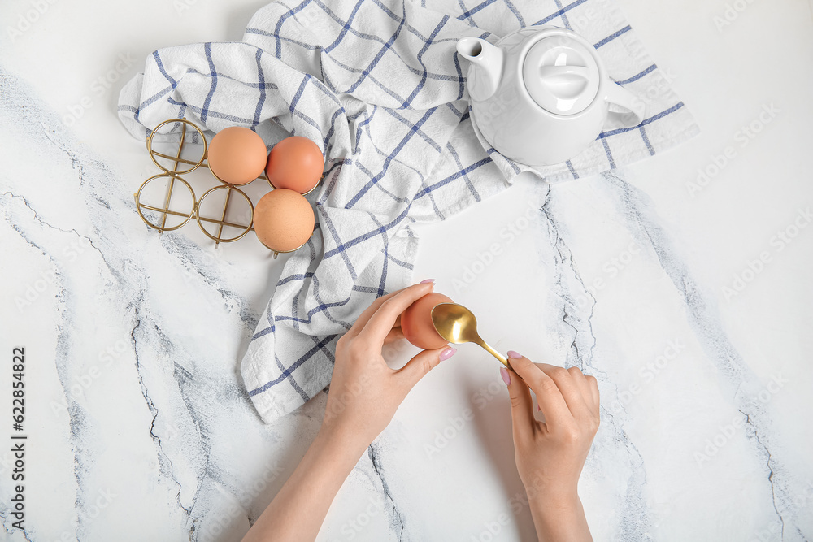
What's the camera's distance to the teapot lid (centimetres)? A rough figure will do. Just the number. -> 44
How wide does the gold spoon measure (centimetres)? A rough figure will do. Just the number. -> 3
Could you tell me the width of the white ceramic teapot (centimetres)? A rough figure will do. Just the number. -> 13
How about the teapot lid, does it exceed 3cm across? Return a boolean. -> True
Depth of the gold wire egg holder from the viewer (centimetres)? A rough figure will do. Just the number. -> 50
